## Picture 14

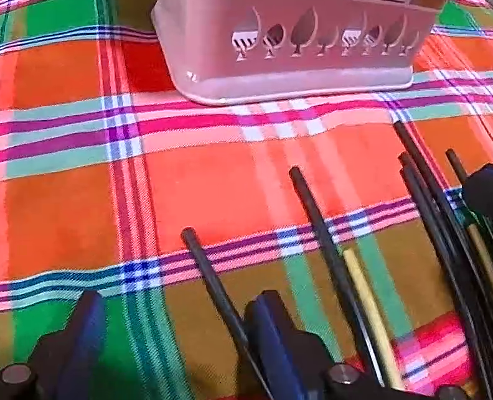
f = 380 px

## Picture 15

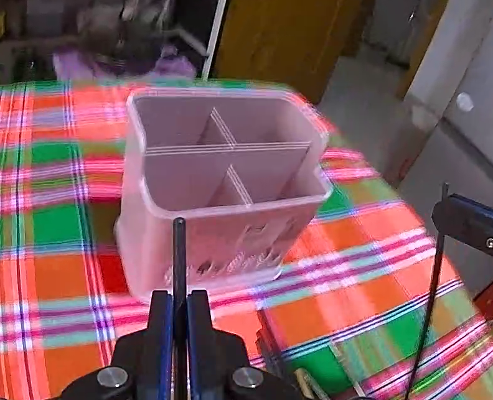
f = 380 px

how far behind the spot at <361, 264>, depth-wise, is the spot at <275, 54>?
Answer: 1.395 m
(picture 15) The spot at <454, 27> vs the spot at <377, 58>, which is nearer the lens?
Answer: the spot at <454, 27>
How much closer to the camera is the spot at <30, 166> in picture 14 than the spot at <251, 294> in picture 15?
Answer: 0.205 m
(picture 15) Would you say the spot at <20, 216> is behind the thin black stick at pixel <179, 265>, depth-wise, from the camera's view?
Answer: yes
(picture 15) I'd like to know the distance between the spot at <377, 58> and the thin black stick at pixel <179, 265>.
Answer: 3.967 m
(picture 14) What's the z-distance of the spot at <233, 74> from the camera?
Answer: 0.169 m
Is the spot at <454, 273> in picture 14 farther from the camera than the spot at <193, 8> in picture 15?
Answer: no
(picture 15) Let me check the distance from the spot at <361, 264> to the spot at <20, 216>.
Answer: 0.353 m
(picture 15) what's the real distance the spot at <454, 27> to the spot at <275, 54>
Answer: 1.686 m
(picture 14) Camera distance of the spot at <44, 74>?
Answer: 0.163 m
